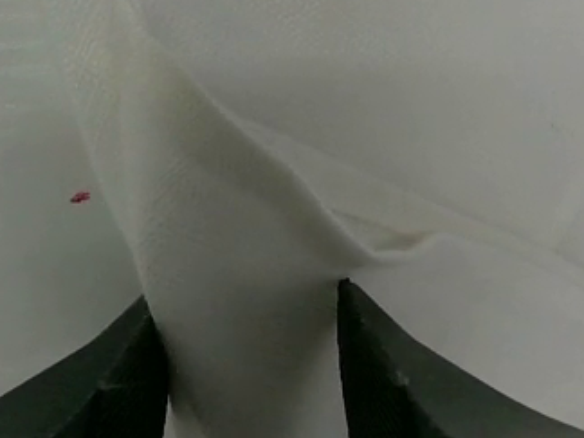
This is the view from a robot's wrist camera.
1. Test item: indicate whether the plain white soft cloth napkin near (x=509, y=11) is located left or right of the gripper.
Right.
2. Distance from the jaw tips to the plain white soft cloth napkin near (x=509, y=11) along the approach axis?
51 mm.
